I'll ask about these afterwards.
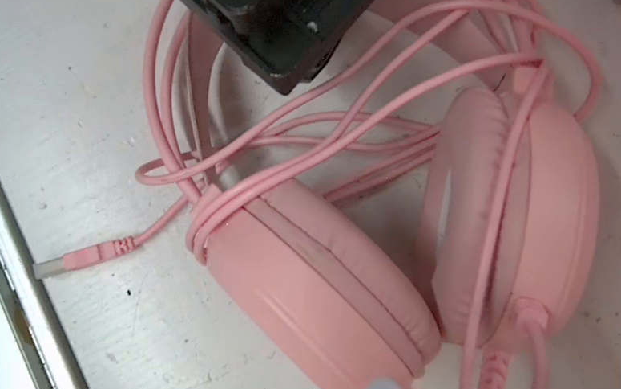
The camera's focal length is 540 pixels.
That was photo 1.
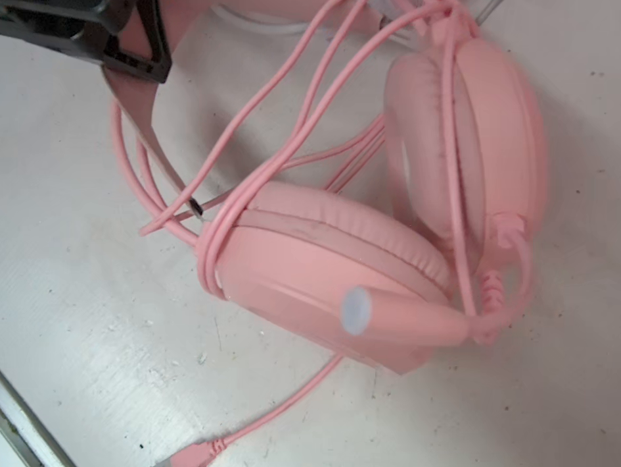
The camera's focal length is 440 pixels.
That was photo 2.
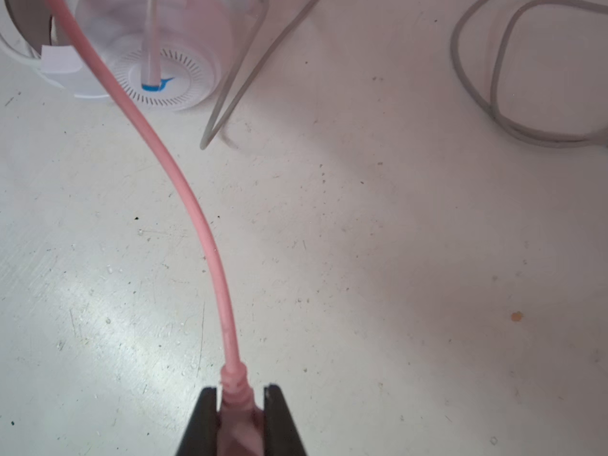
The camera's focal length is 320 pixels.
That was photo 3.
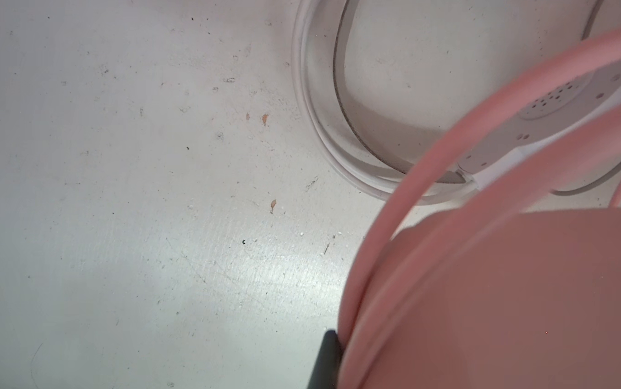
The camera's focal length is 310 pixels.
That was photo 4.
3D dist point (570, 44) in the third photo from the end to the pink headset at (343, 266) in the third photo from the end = 26.3 centimetres
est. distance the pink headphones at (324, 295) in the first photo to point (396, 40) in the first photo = 15.8 centimetres
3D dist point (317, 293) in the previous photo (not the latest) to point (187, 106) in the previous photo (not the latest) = 16.0 centimetres
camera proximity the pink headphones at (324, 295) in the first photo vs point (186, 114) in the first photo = The pink headphones at (324, 295) in the first photo
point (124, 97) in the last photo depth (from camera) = 22.6 centimetres
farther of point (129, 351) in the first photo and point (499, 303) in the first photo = Point (129, 351) in the first photo
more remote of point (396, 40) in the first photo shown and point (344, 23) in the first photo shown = Point (396, 40) in the first photo shown
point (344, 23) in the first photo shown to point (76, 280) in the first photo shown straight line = 19.3 centimetres
